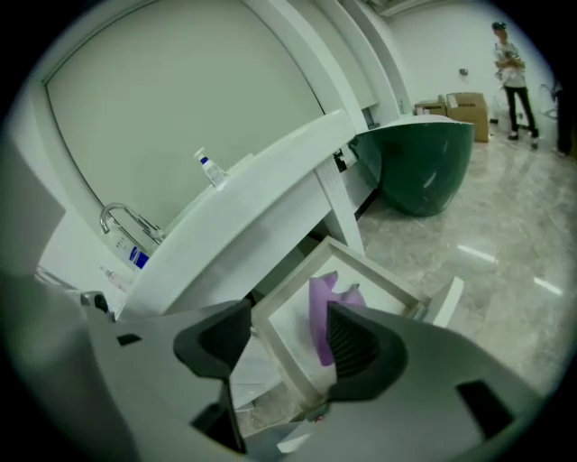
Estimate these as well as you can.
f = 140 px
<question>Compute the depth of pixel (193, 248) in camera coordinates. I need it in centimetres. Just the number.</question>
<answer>11.6</answer>
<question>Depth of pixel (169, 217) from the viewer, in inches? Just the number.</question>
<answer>23.1</answer>
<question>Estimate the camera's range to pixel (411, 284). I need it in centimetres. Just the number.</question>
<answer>53.5</answer>
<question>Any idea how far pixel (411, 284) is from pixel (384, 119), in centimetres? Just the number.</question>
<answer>184.3</answer>
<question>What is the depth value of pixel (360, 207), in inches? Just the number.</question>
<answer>40.5</answer>
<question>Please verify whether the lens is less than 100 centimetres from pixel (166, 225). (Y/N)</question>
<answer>Y</answer>
